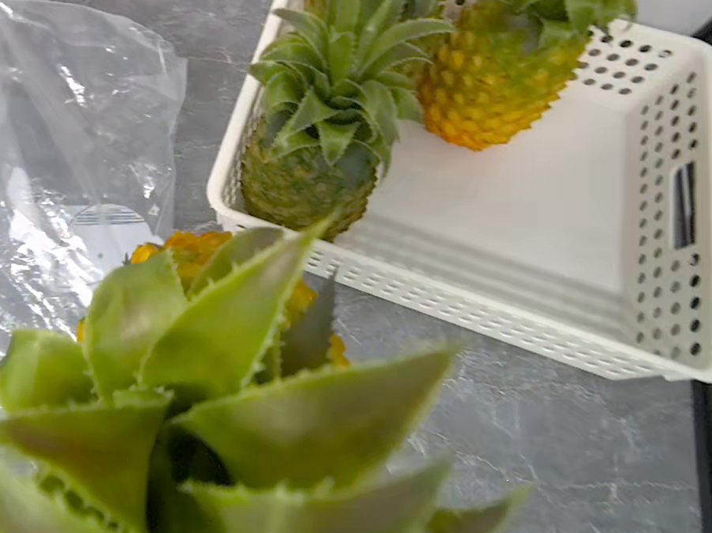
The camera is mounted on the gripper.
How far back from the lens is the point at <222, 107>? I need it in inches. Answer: 18.7 inches
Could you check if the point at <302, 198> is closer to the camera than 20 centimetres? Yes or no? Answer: no
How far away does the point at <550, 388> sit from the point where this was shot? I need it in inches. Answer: 18.6 inches
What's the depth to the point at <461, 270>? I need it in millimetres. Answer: 481 millimetres
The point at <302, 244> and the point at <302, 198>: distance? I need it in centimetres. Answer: 28.1 centimetres
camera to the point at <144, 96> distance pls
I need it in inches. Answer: 18.0 inches
